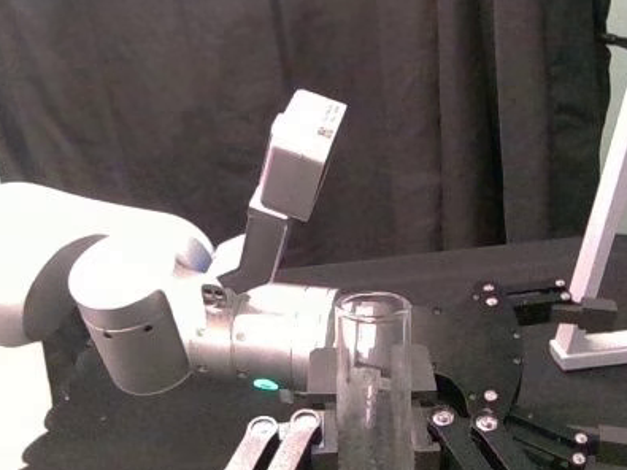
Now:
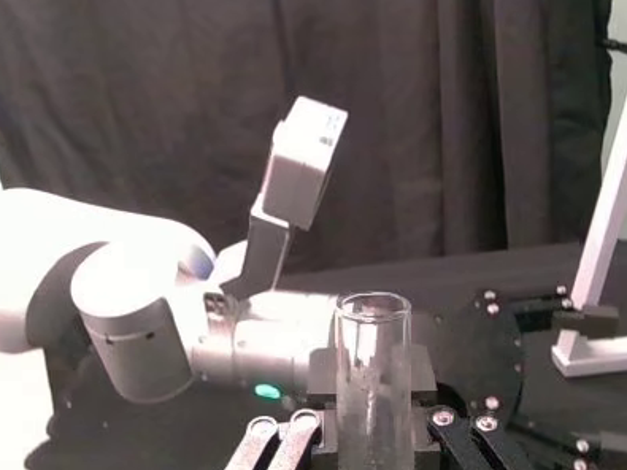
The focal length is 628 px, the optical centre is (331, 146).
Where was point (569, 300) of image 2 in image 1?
[567, 293]
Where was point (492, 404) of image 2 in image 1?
[491, 397]
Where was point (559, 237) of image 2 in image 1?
[557, 231]
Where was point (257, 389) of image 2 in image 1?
[256, 382]
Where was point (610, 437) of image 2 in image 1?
[608, 430]
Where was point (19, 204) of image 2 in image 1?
[16, 197]
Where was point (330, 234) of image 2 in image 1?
[329, 228]
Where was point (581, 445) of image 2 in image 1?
[580, 438]
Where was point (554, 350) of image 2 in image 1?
[553, 343]
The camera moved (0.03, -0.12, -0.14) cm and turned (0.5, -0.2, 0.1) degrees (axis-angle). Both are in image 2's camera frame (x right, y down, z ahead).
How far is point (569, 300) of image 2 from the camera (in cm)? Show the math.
Same point in image 1: (567, 293)
Lens distortion: small
Without the rotation = (567, 293) rotated by (-0.5, 0.2, -0.1) degrees = (570, 299)
Disparity in x = 570 − 569 = 1 px, too small to triangulate
Depth by eye ≈ 34.9 cm
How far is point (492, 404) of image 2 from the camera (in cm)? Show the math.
Same point in image 1: (491, 397)
Lens distortion: small
Without the rotation = (491, 397) rotated by (-0.5, 0.2, -0.1) degrees = (494, 403)
Disparity in x = 494 − 492 = 2 px, too small to triangulate
Depth by eye ≈ 29.5 cm
